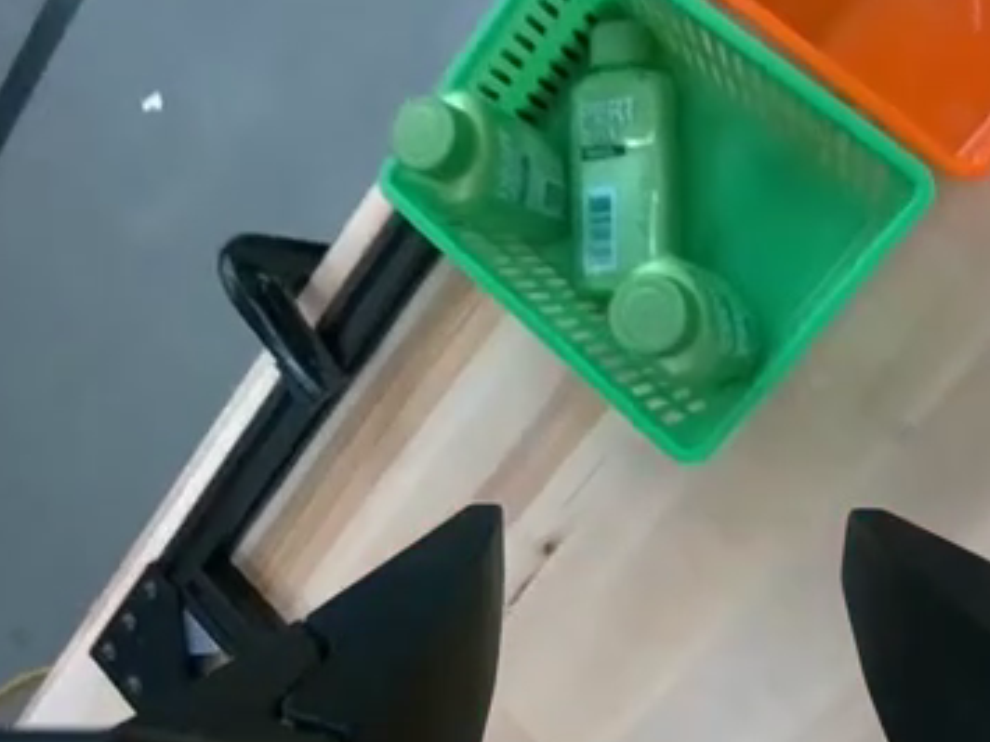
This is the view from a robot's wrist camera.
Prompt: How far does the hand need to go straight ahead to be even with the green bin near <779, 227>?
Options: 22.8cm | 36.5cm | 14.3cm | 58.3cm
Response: 22.8cm

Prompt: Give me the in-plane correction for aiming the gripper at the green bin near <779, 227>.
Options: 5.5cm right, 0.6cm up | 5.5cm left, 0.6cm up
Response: 5.5cm right, 0.6cm up

